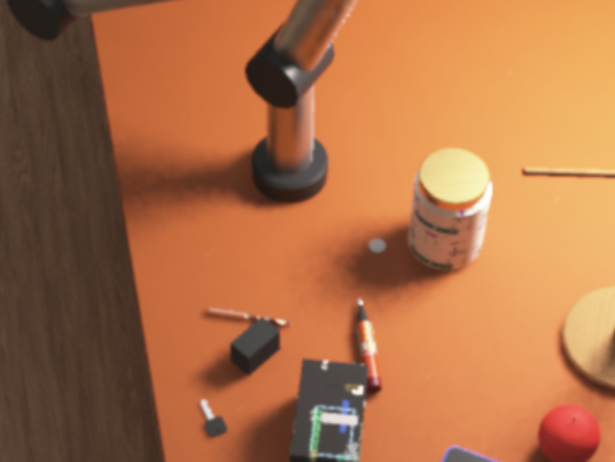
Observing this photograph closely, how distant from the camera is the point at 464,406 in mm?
1667

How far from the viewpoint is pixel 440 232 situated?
5.630ft

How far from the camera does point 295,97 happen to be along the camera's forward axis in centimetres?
167.3

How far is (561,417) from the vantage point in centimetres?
159.0

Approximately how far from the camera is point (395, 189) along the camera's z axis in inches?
72.84

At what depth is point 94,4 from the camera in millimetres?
1653
